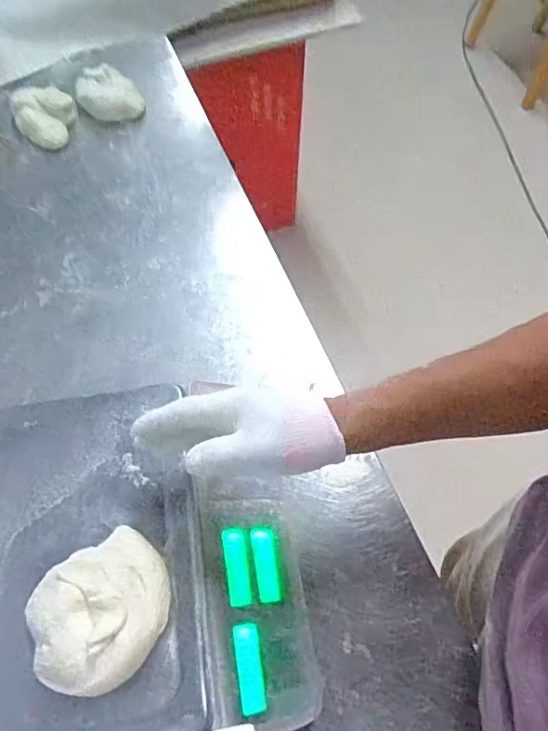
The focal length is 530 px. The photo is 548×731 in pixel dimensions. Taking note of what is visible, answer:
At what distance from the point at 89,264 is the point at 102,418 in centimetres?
34.2

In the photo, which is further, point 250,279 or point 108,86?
point 108,86

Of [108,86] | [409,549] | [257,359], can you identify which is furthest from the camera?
[108,86]

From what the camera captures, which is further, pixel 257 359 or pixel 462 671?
pixel 257 359

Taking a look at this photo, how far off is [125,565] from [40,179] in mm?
669

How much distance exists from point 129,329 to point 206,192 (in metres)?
0.26

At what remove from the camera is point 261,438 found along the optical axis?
39.0 centimetres

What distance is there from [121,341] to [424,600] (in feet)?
1.58

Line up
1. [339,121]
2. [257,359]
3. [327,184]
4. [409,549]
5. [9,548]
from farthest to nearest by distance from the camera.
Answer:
[327,184] → [339,121] → [257,359] → [409,549] → [9,548]

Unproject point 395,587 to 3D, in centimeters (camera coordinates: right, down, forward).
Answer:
(12.9, 23.5, 56.5)

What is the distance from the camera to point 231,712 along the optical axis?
1.442ft

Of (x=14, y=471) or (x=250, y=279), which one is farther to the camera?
(x=250, y=279)

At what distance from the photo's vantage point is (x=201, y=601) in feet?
1.53

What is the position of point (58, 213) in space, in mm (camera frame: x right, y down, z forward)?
(-337, -237, 829)

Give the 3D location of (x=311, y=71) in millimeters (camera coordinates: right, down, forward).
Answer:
(99, -776, 1403)

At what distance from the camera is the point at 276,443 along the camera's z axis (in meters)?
0.39

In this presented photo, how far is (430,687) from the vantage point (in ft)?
1.72

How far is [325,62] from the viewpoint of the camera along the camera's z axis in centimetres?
139.9

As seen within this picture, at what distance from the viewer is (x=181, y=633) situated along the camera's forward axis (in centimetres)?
44.3

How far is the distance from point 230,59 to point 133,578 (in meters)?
1.26

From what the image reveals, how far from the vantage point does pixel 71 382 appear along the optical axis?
0.68 m

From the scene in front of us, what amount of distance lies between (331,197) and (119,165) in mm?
1126

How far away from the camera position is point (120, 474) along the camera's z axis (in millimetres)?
505
